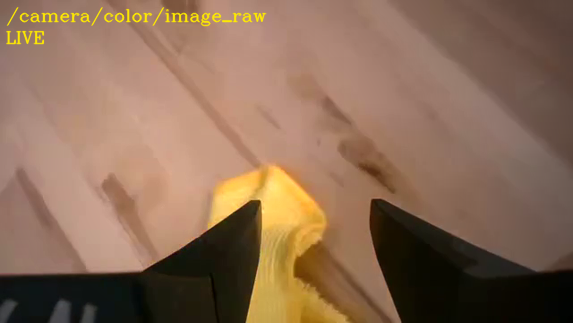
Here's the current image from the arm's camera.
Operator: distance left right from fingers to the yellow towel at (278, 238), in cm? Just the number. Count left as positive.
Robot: 1.7
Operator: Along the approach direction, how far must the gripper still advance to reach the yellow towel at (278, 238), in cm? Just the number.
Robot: 1.8
